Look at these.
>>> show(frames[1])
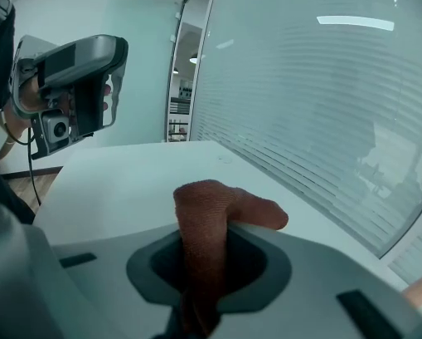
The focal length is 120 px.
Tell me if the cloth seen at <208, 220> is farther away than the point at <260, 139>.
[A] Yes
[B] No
[B] No
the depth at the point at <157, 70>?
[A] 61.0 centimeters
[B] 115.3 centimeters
[B] 115.3 centimeters
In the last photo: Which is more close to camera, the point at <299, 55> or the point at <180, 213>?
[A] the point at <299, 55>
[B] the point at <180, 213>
[B] the point at <180, 213>
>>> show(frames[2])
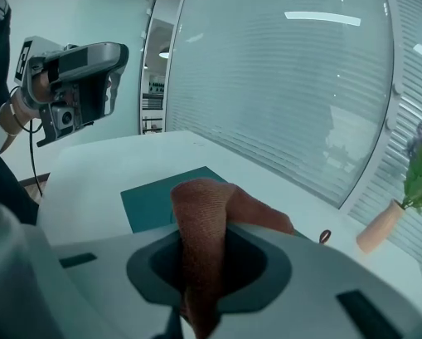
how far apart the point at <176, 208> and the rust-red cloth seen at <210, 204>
2.3 centimeters.
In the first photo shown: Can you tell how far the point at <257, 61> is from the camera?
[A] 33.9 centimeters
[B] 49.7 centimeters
[A] 33.9 centimeters
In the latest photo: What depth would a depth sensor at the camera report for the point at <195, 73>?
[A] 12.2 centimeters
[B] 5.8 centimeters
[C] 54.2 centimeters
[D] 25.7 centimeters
[C] 54.2 centimeters
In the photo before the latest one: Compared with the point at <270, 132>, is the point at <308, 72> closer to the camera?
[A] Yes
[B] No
[A] Yes
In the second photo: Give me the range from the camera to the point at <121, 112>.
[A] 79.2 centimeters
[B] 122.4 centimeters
[B] 122.4 centimeters
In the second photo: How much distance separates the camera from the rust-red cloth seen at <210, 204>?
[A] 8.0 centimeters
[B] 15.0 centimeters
[A] 8.0 centimeters
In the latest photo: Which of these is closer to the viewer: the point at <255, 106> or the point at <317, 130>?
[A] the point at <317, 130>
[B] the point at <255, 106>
[A] the point at <317, 130>
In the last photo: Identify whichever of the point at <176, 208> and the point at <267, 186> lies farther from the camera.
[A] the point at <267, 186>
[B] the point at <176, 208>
[A] the point at <267, 186>
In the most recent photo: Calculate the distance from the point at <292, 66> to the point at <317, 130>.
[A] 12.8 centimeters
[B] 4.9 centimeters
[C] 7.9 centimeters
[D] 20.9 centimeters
[D] 20.9 centimeters
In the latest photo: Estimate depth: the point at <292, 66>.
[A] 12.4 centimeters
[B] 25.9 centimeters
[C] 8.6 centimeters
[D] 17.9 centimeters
[B] 25.9 centimeters
